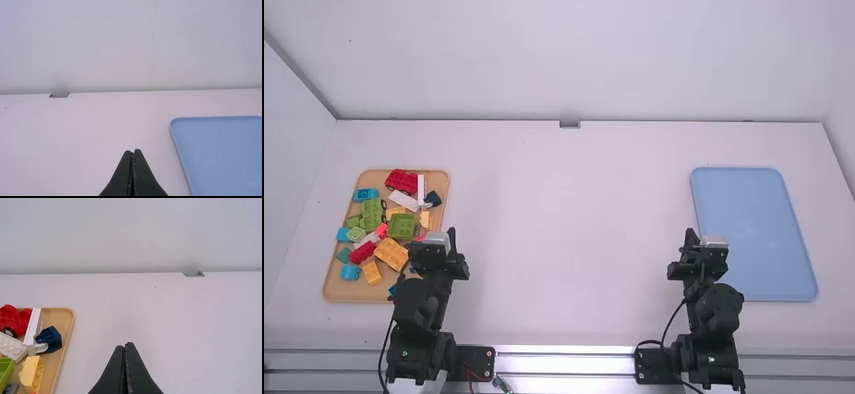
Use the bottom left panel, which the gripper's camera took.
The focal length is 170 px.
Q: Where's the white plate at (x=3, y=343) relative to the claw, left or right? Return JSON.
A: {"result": "left"}
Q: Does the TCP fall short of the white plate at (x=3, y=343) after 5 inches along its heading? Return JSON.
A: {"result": true}
